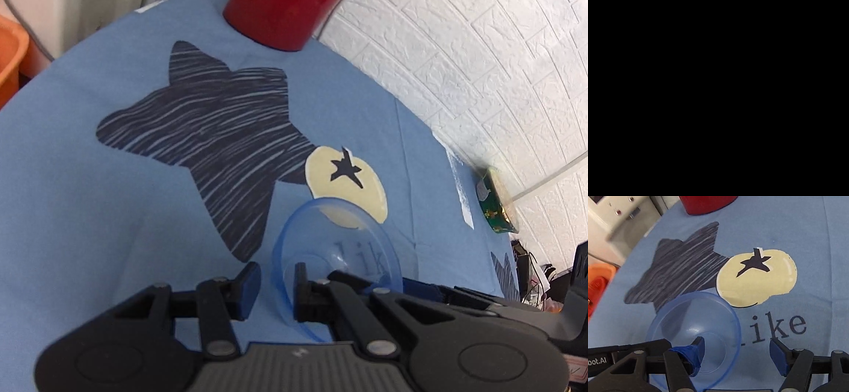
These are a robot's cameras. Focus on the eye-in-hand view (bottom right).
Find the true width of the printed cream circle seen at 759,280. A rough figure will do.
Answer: Looks like 11 cm.
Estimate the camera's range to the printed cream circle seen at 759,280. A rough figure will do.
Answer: The printed cream circle seen at 759,280 sits about 23 cm away.
